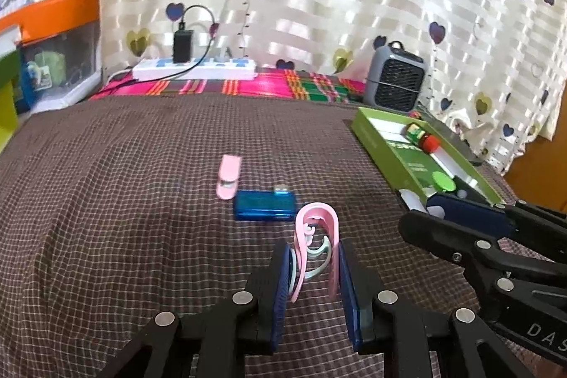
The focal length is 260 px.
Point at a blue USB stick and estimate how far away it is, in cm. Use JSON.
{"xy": [266, 204], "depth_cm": 20.9}
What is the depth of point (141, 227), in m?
0.17
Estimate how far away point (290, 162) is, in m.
0.28
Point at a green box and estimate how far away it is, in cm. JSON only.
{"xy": [378, 144], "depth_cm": 31.0}
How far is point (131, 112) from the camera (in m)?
0.29
